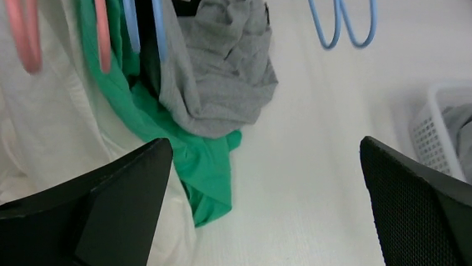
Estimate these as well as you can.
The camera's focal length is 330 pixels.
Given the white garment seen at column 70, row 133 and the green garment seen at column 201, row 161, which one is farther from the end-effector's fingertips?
green garment
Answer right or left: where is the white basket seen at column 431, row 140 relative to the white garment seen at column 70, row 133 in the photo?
right
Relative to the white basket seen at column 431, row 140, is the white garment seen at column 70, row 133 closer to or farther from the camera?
closer
